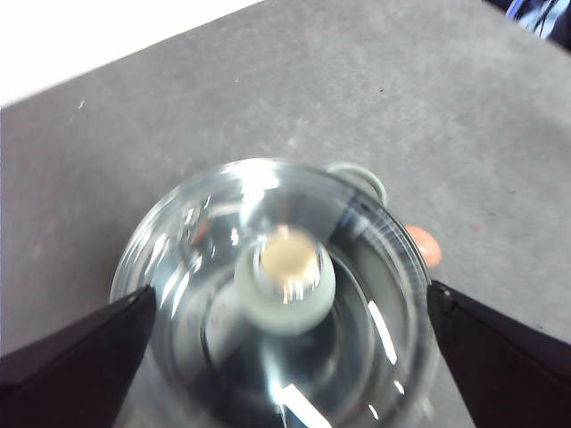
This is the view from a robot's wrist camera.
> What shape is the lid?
The lid is round.
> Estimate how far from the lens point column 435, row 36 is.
72 cm
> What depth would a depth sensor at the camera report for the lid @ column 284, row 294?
26 cm
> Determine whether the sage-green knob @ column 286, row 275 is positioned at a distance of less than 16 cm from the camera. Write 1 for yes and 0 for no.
0
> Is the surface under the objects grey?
Yes, the surface is grey.
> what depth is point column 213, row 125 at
56 cm
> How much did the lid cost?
Can't tell from the photo.
